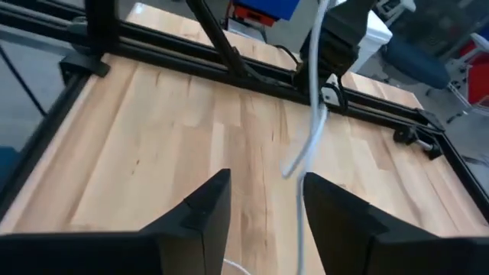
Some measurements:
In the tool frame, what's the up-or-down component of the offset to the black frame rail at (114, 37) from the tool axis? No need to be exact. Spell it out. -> up seventy millimetres
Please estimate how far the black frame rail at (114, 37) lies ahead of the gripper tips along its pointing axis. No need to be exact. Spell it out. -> three hundred twelve millimetres
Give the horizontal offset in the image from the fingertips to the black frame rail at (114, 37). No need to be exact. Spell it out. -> left two hundred thirteen millimetres
